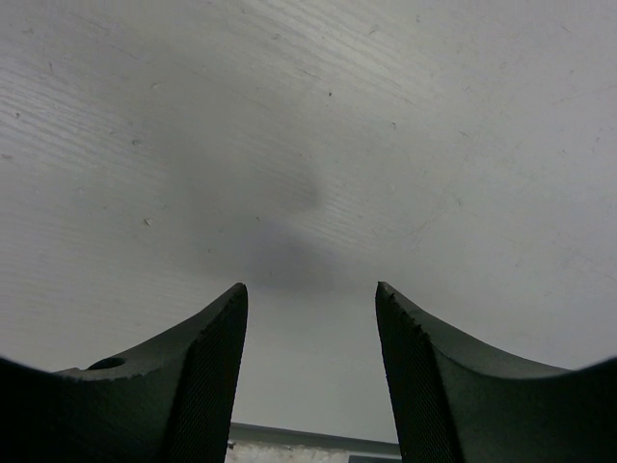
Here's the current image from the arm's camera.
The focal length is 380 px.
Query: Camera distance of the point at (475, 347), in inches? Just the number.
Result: 3.5
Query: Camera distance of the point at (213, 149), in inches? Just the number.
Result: 6.5
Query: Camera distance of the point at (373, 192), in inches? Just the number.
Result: 7.4
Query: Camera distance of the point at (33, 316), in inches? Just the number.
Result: 7.1
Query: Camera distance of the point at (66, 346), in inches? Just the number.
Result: 7.5
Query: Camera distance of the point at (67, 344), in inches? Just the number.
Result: 7.4
